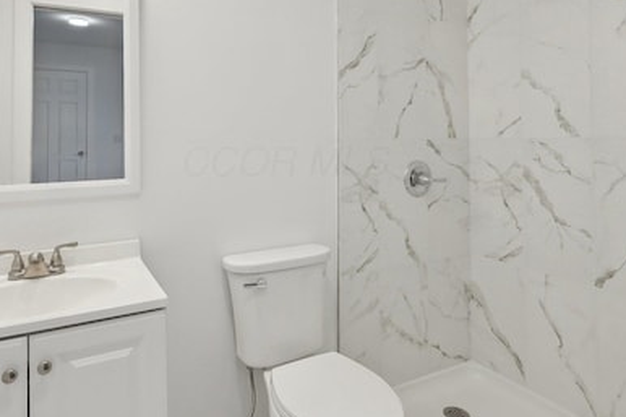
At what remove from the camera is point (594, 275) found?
1.77m

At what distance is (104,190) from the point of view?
1392 mm

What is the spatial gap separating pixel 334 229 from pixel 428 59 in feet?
3.08

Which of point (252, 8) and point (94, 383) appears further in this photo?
point (252, 8)

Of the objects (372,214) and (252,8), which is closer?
(252,8)

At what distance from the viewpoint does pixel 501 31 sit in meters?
1.97

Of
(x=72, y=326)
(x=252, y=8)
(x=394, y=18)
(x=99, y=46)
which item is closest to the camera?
(x=72, y=326)

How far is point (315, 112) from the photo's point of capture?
177 centimetres

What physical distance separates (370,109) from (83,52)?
1.16 metres

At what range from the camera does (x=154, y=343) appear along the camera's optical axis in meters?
1.11

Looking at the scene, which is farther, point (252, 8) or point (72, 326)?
point (252, 8)

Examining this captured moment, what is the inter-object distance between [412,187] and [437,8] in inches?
34.4

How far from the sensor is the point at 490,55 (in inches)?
80.2

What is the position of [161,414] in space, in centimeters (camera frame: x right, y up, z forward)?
(-39, -52, 113)

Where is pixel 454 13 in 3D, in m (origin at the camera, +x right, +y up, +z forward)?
(0.70, 0.98, 2.08)

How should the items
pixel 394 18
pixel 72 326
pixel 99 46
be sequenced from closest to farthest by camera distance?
pixel 72 326 < pixel 99 46 < pixel 394 18

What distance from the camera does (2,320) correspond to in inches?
41.9

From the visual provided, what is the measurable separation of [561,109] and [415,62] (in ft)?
2.07

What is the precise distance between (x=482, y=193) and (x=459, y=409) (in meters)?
0.98

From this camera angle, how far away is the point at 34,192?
4.24 feet

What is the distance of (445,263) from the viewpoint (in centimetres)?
218

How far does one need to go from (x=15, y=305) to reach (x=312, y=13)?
1468 millimetres

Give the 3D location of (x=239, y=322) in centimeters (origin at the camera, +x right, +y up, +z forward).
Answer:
(-28, -41, 161)
